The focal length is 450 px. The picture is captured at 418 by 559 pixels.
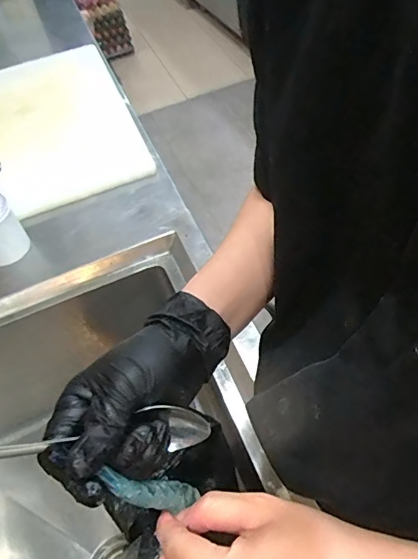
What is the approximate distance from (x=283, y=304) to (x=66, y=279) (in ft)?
1.542

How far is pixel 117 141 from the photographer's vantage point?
1.232 meters

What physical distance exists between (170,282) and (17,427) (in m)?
0.459

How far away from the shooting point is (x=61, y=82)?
1149 mm

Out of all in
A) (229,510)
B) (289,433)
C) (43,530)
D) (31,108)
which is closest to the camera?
(229,510)

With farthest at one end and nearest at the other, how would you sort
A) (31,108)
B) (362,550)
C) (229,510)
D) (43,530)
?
(31,108)
(43,530)
(229,510)
(362,550)

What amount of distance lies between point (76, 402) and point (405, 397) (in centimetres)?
20.0

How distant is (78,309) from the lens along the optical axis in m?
0.769

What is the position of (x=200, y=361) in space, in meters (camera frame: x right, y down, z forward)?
(-0.005, 0.059, 0.324)

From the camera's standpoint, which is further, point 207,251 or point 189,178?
point 189,178

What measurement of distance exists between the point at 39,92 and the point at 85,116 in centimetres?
10.9

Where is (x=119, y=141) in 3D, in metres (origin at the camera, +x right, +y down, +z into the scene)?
(-0.233, -0.369, 1.237)

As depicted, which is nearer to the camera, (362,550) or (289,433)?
(362,550)

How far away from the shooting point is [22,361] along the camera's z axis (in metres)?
0.808

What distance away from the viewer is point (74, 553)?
0.777 metres

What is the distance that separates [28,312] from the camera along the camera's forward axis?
74.0cm

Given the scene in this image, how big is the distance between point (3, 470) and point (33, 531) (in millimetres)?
135

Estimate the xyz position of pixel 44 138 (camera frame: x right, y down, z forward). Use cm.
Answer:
(-37.4, -32.5, 109.0)

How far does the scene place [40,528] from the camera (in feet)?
2.676

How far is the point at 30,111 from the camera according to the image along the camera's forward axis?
3.491 ft

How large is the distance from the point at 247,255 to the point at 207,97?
7.659 feet

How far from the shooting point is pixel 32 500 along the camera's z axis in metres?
0.848

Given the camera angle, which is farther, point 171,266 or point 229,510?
point 171,266
